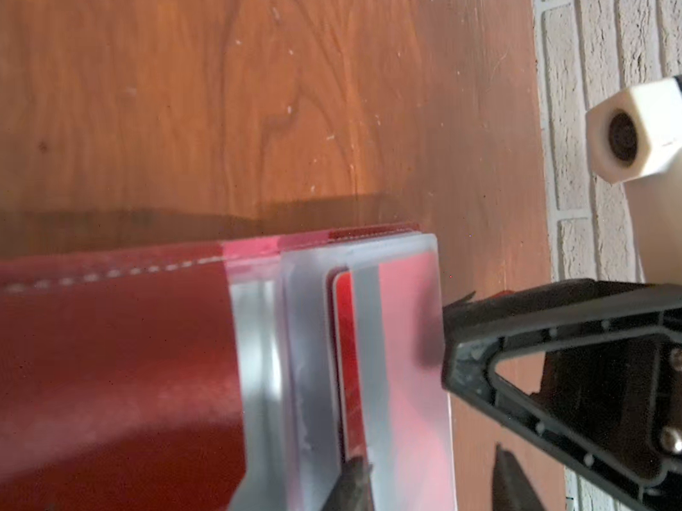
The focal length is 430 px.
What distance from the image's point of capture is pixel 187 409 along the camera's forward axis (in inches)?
3.18

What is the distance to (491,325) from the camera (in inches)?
4.86

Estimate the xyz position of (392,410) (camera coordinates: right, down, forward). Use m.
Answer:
(0.015, 0.038, 0.117)

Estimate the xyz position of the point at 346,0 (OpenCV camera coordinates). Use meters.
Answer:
(0.002, -0.079, 0.142)

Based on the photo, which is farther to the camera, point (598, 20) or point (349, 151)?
point (598, 20)

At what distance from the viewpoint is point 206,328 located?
84 millimetres

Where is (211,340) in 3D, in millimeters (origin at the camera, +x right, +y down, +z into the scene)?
(-22, 14, 85)

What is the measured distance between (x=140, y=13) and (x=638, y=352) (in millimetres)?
148

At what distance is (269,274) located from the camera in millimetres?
96

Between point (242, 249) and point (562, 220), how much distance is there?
55.1 cm

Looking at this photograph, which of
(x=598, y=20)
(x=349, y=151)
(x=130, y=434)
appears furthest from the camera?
(x=598, y=20)

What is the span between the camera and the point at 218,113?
0.099 m

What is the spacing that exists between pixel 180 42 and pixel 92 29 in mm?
16

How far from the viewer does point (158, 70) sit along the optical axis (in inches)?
3.48

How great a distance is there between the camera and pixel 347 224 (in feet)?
0.453

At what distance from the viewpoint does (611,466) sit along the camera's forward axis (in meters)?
0.114

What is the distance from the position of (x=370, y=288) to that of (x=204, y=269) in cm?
4.2

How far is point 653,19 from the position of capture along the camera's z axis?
0.454 meters

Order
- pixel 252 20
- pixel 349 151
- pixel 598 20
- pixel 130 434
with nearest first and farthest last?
pixel 130 434 → pixel 252 20 → pixel 349 151 → pixel 598 20

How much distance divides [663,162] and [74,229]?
0.170 metres

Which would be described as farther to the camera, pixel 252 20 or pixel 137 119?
pixel 252 20

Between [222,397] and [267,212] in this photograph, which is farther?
[267,212]

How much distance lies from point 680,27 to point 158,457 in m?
0.638
